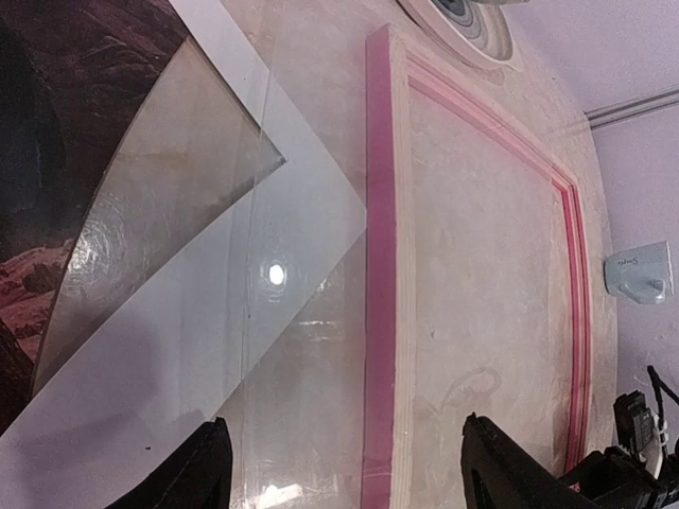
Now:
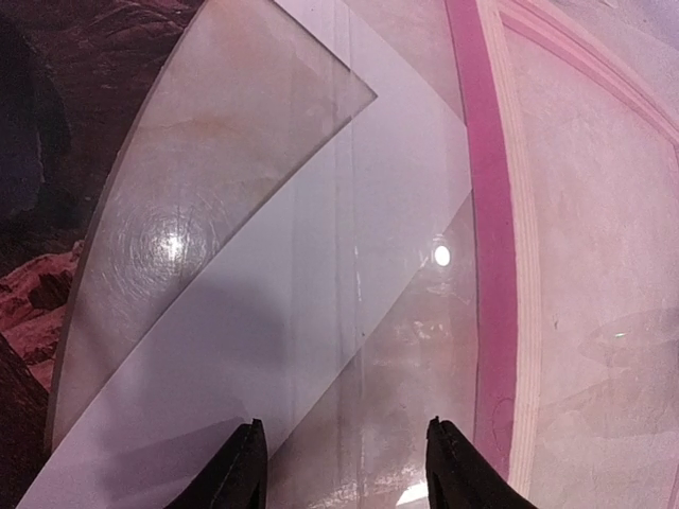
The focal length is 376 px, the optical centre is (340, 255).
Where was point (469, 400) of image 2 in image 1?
[359, 388]
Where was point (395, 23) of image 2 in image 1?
[322, 84]
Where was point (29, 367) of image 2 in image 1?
[18, 341]
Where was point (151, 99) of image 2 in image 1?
[130, 131]
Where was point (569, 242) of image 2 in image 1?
[446, 269]
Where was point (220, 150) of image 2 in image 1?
[180, 179]
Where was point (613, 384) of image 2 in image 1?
[488, 389]
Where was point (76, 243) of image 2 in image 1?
[67, 241]
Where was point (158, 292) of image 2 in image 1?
[128, 285]
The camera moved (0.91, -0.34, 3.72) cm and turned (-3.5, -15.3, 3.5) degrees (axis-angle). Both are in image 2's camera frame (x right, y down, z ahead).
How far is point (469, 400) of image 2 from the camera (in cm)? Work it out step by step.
Same point in image 1: (359, 388)
Lens distortion: too large to triangulate
Estimated depth ≈ 12.6 cm
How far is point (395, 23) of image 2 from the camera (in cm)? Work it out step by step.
Same point in image 1: (322, 84)
Lens distortion: too large to triangulate
Estimated depth ≈ 13.5 cm
